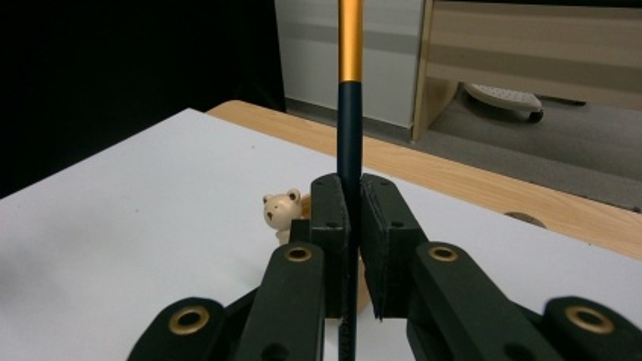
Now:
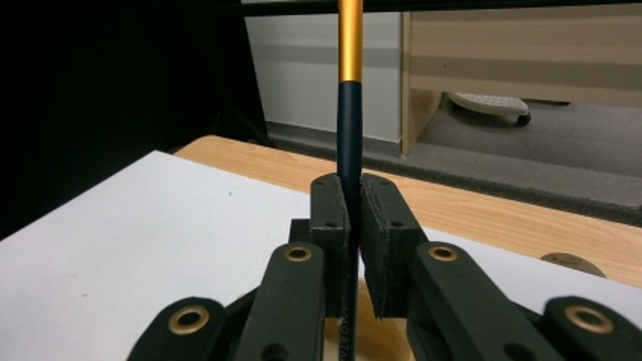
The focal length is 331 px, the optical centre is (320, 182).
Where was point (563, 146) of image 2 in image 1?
[571, 145]
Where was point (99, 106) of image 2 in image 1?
[133, 68]
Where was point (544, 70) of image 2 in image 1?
[557, 68]
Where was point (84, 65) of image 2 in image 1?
[123, 28]
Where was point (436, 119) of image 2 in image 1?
[449, 108]
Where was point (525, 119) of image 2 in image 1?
[538, 116]
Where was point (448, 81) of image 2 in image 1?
[464, 71]
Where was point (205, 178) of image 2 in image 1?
[232, 133]
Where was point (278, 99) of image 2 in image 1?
[297, 76]
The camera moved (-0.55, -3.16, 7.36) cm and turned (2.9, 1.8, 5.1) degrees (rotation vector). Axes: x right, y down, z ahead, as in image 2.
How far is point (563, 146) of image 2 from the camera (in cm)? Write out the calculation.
In image 1: (571, 145)
Lens distortion: small
Without the rotation = (571, 145) rotated by (-2.9, -1.8, -5.1) degrees = (550, 141)
Parallax in x = 550 - 563 = -13 px
Pixels from centre = 550 - 320 = 230 px
Depth = (focal length * move right - pixels from centre * move ahead) / parallax = (331 * (-0.55) - 230 * 7.36) / (-13) = (-182.05 - 1692.8) / (-13) = -1874.85 / (-13) = 144.2 cm
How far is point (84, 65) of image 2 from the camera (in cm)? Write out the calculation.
In image 1: (123, 28)
Lens distortion: small
Without the rotation = (123, 28) rotated by (-2.9, -1.8, -5.1) degrees = (101, 63)
Parallax in x = 101 - 84 = 17 px
Pixels from centre = 101 - 320 = -219 px
Depth = (focal length * move right - pixels from centre * move ahead) / parallax = (331 * (-0.55) - (-219) * 7.36) / 17 = (-182.05 - (-1611.84)) / 17 = 1429.79 / 17 = 84.1 cm
